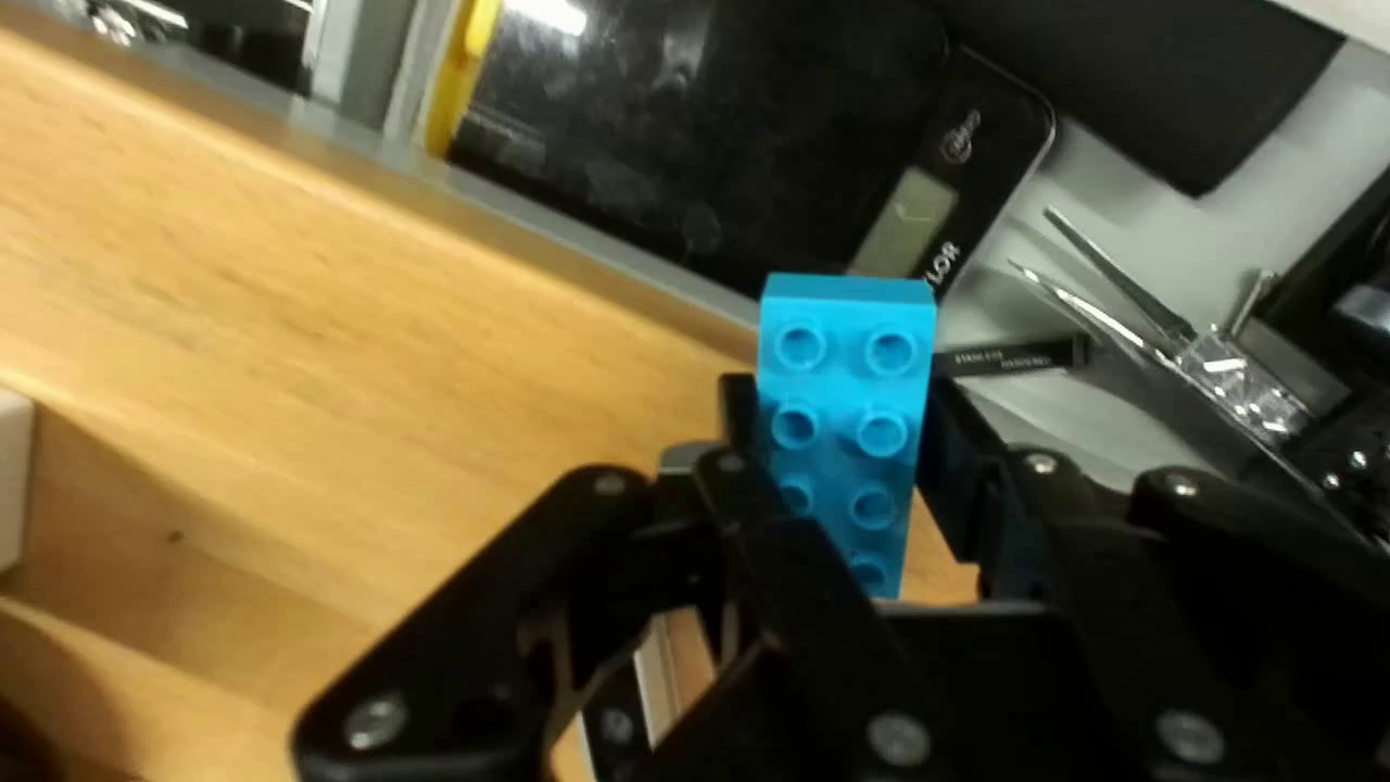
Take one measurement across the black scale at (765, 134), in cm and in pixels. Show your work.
Actual size ≈ 24.0 cm
Opposite edges: (451, 148), (1046, 148)
Apparent size = 1046 - 451 = 595 px
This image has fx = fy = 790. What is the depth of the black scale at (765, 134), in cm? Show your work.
Depth = focal length * actual size / apparent size = 790 * 24.0 / 595 = 31.9 cm
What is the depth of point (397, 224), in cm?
21.2
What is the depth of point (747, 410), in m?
0.161
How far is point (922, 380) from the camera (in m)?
0.157
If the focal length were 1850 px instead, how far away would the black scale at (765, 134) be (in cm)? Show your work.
Depth = focal length * actual size / apparent size = 1850 * 24.0 / 595 = 74.6 cm
